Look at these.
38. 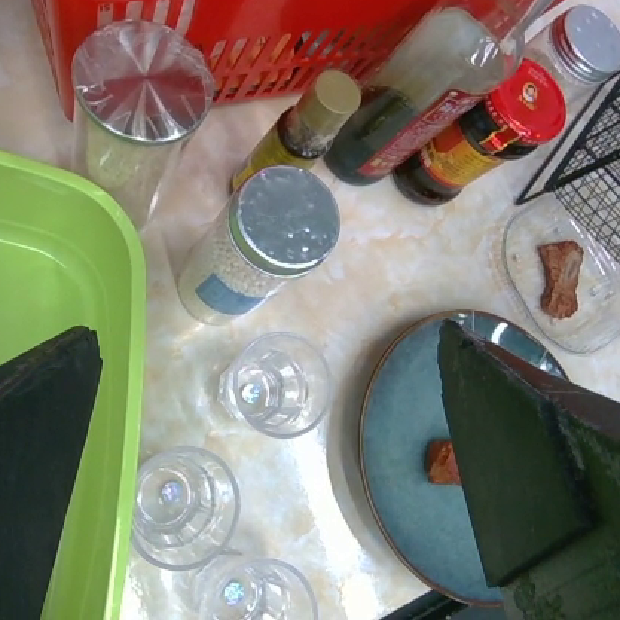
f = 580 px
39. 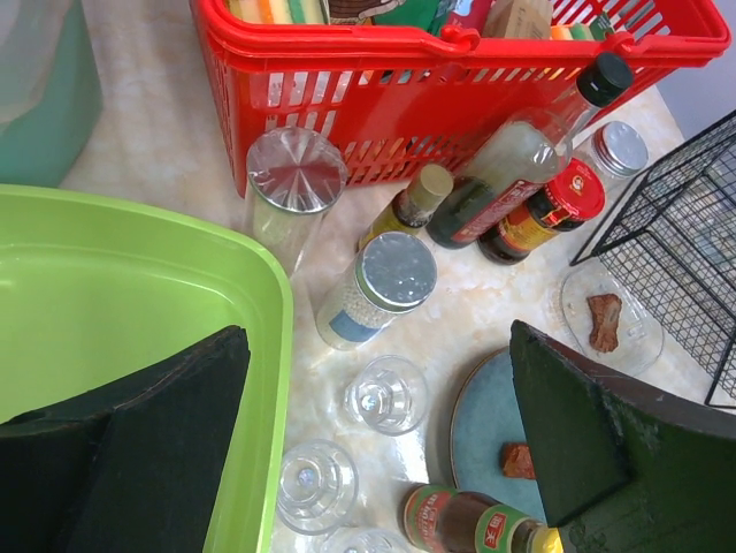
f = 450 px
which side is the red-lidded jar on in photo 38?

right

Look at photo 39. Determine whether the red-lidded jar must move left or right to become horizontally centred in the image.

left

